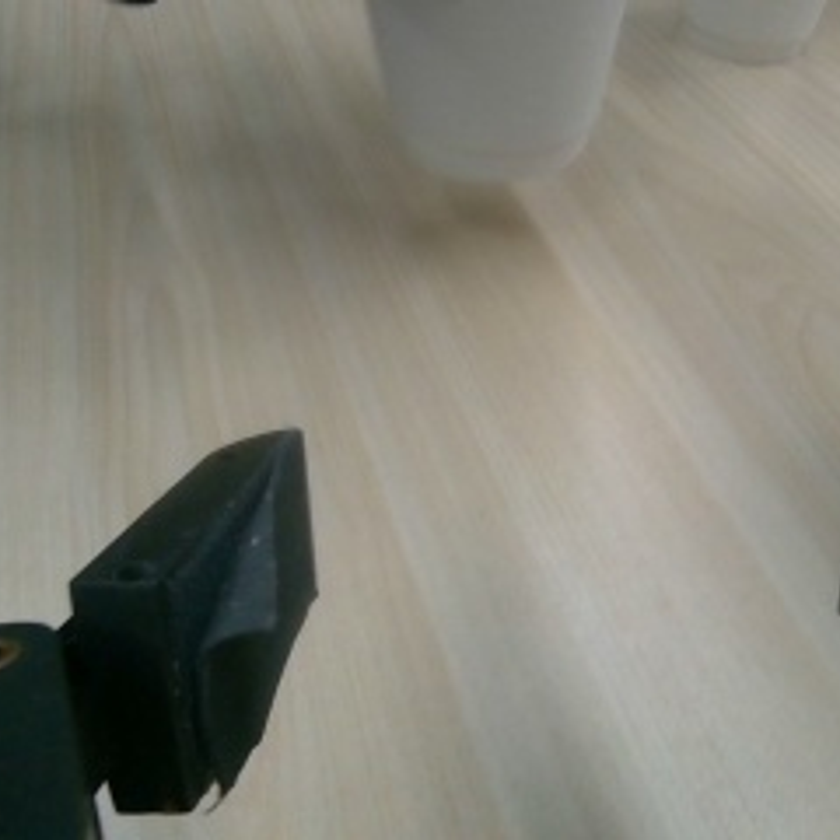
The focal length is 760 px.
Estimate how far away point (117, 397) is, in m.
0.206
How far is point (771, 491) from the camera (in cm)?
20.2
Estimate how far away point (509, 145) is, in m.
0.232
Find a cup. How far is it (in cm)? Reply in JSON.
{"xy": [495, 64], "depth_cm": 21.1}
